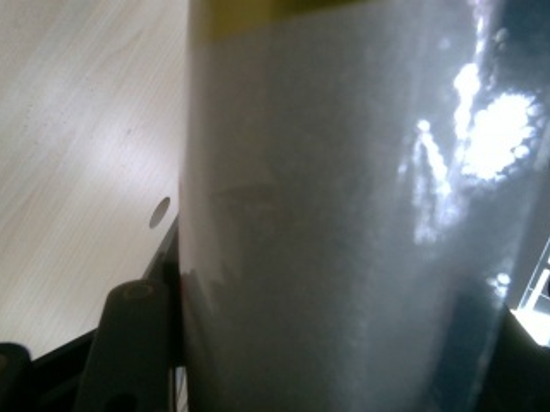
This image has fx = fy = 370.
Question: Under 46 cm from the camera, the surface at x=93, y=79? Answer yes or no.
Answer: Yes

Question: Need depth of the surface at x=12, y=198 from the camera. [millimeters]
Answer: 228 mm

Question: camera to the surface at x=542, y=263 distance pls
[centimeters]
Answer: 274.0 cm

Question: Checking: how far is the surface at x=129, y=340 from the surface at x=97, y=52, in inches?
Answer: 9.3 in

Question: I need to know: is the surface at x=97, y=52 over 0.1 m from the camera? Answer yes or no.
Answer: Yes

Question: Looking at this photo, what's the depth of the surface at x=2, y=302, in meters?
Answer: 0.272 m

